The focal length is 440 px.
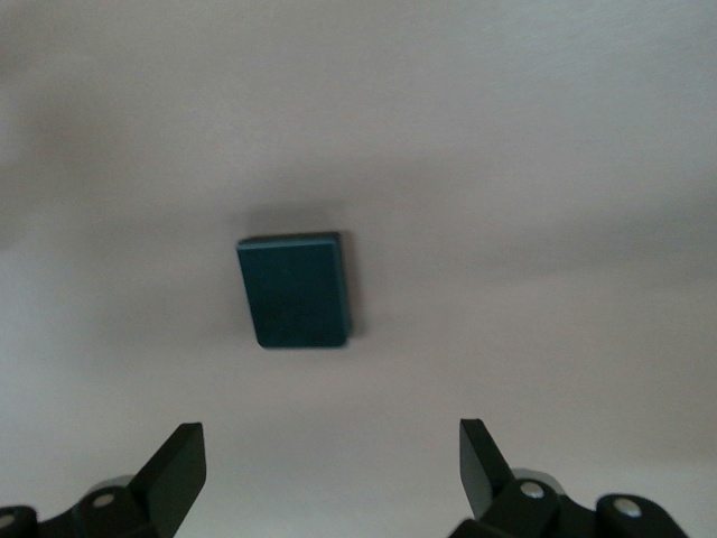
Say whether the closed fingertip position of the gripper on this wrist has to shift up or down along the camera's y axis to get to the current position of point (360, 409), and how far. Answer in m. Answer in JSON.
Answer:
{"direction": "down", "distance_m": 0.048}

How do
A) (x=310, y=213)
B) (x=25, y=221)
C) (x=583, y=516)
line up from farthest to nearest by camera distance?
(x=25, y=221)
(x=310, y=213)
(x=583, y=516)

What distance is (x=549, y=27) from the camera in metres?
0.225

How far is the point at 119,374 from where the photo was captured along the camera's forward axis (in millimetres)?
369

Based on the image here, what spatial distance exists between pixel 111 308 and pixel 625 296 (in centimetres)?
37.3

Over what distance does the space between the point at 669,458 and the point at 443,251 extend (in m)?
0.219

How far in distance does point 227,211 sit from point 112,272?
11.5 cm

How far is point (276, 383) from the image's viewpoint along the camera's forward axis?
0.345 metres

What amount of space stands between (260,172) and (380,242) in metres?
0.091

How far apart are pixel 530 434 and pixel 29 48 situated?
43.3 centimetres

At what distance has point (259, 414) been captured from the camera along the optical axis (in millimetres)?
359

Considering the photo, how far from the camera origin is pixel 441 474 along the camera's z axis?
1.131 feet

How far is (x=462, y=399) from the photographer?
12.47 inches

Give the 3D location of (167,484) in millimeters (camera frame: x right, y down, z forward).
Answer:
(-54, 60, 120)

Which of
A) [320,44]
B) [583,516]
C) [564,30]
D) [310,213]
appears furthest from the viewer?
[310,213]

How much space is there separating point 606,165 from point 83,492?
1.770 feet

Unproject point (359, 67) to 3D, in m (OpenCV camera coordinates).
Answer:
(-0.001, -0.118, 0.250)

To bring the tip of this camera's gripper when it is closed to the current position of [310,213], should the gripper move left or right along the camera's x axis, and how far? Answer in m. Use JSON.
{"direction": "left", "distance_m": 0.023}

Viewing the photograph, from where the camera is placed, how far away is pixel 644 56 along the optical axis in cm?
22.2

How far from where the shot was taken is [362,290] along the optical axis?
0.301 m

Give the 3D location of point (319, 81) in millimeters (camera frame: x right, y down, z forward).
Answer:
(-25, -113, 257)

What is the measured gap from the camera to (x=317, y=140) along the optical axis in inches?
10.62

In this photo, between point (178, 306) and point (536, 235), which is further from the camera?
point (178, 306)

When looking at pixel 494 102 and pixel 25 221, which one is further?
pixel 25 221

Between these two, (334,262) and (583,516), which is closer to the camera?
(583,516)

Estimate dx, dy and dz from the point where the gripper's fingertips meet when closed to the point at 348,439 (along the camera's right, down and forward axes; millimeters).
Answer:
(1, 77, 187)

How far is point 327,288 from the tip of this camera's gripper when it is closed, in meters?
0.128
